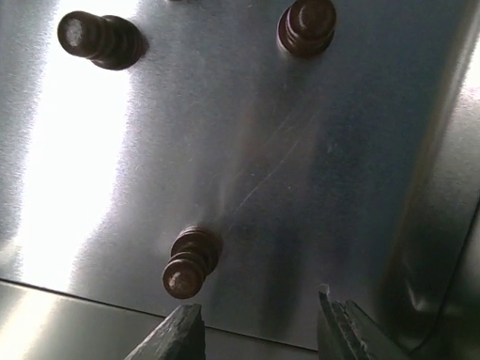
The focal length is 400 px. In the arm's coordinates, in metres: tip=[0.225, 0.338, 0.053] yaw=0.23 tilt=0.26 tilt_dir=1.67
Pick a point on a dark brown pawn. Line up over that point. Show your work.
Dark brown pawn: at (103, 39)
Where the gripper would land: (267, 259)
Error right in the picture: about -0.041 m
Error up in the picture: about 0.068 m
Picture right, in the arm's axes = (cos(yaw), sin(yaw)) = (cos(0.23), sin(0.23)) = (0.974, 0.228)
Picture up, in the arm's axes = (-sin(yaw), cos(yaw)) = (-0.228, 0.974)
Move = error right * picture right + error up * picture up = -0.041 * (0.974, 0.228) + 0.068 * (-0.228, 0.974) = (-0.055, 0.057) m
New position = tip + move = (0.225, 0.338) + (-0.055, 0.057) = (0.170, 0.395) m
Length of the move = sqrt((-0.055)^2 + 0.057^2) = 0.079 m
Lined up before the move (within 0.02 m)? 0.079 >= 0.02, so no
